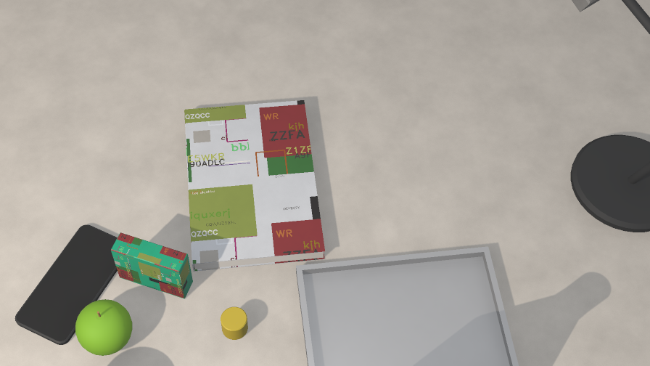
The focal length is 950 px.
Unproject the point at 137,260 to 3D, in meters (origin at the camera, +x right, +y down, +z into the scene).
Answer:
(-0.221, 0.091, 1.123)

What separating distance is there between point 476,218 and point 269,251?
0.28 meters

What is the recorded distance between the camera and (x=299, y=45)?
55.27 inches

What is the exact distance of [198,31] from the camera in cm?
141.4

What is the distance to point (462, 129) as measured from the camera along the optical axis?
4.350 feet

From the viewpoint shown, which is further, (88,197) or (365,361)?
(88,197)

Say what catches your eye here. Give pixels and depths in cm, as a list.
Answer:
- cylinder (234, 323): 112.3 cm
- book (252, 186): 124.0 cm
- phone (70, 285): 116.6 cm
- box (152, 265): 112.1 cm

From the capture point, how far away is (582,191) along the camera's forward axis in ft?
4.11

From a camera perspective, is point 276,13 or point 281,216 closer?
point 281,216

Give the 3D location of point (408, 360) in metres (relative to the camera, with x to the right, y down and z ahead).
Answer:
(0.100, 0.211, 1.130)

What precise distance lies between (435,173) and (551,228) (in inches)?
6.63

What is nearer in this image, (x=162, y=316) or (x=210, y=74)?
(x=162, y=316)

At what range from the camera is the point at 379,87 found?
4.474 feet

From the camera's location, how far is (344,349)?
1135mm

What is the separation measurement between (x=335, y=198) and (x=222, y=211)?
15.1 centimetres

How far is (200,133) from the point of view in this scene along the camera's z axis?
4.217 ft

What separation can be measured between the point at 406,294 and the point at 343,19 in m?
0.47

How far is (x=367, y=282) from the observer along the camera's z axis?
1.19 meters
